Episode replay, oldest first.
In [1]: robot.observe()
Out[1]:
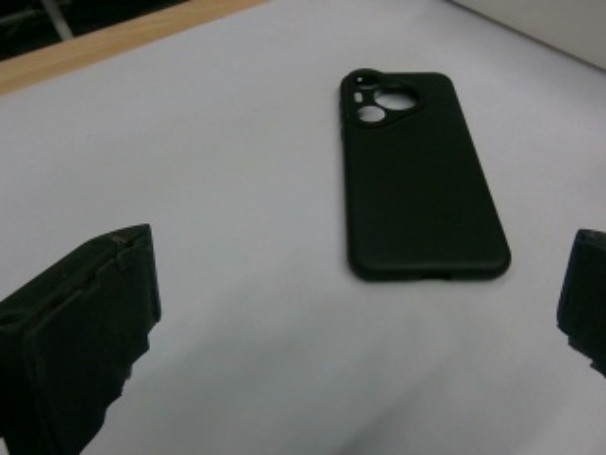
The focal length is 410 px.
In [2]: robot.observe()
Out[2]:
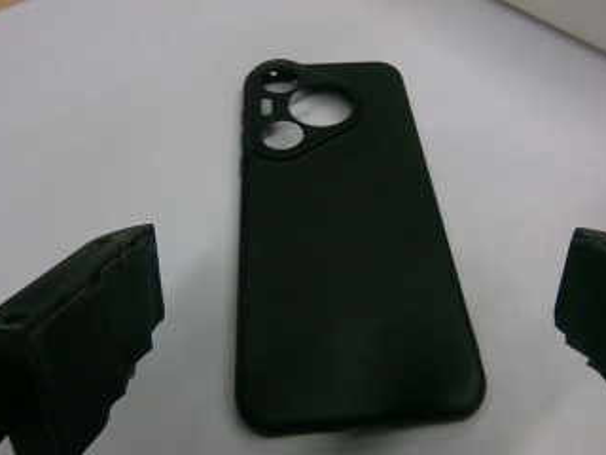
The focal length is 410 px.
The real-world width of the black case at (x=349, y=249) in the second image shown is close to 3.0 inches.
